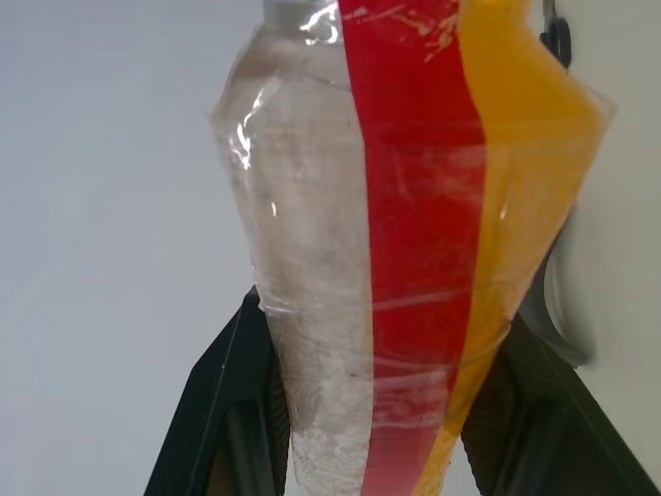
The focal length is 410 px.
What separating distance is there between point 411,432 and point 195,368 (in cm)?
3.9

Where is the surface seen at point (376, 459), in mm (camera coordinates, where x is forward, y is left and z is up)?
(76, -9, -40)

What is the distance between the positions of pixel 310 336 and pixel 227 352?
1.4cm

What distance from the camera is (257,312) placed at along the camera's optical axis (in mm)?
73

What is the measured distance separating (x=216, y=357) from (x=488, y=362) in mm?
44

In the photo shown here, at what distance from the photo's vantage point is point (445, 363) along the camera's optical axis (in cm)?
6.2

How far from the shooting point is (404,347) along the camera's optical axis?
0.200ft

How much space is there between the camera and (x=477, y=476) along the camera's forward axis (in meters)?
0.072

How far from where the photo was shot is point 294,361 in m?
0.067

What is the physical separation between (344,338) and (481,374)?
0.024 meters

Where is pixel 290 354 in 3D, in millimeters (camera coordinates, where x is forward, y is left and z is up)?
(67, 7, -18)

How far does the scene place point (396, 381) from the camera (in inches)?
2.50

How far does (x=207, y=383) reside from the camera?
0.062 meters

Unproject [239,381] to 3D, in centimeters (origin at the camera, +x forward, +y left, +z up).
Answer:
(6.2, 1.4, -2.0)

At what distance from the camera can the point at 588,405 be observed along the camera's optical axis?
0.062m

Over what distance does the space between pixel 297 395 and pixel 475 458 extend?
3.4 cm

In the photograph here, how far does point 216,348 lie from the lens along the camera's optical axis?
0.067 m

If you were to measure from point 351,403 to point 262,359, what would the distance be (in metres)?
0.016
